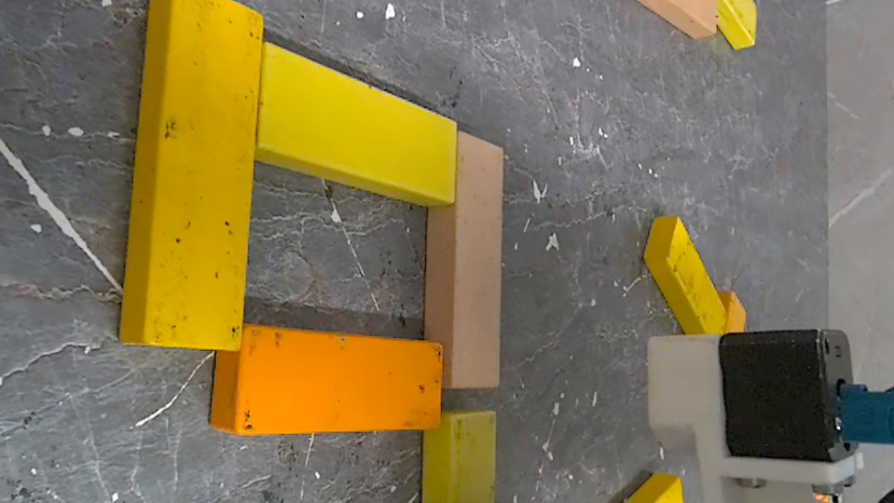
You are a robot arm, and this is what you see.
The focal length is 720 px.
Q: Would the yellow block at (338, 131) make it through a 2 cm-wide passage? (yes/no)
A: No.
Q: what depth is the yellow block at (338, 131) at
(in cm)
A: 22.3 cm.
